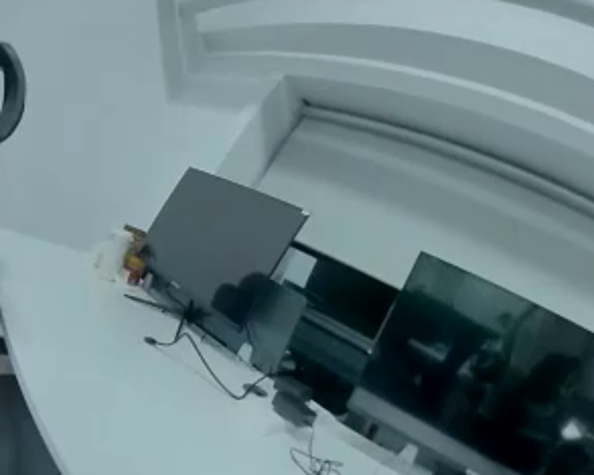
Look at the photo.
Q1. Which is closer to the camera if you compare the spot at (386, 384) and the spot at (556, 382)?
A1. the spot at (556, 382)

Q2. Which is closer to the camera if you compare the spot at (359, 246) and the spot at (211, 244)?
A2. the spot at (211, 244)

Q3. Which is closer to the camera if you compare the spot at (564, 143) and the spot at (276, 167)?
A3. the spot at (564, 143)

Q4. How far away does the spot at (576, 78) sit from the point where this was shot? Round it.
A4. approximately 73cm

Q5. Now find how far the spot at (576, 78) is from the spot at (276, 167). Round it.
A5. approximately 126cm

